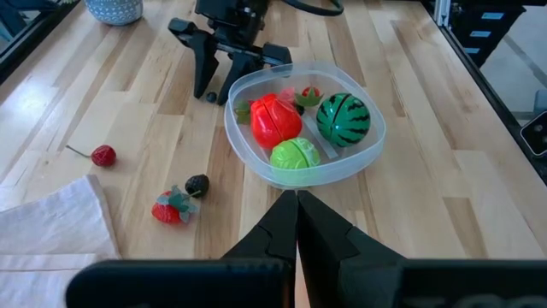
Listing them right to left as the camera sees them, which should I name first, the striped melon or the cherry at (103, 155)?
the striped melon

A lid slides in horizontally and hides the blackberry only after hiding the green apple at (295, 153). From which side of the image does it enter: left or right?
right

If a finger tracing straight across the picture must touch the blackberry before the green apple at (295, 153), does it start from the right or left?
left

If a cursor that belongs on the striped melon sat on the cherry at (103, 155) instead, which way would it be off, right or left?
left

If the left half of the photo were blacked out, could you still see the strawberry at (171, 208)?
no

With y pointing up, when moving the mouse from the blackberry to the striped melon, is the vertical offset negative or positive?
positive

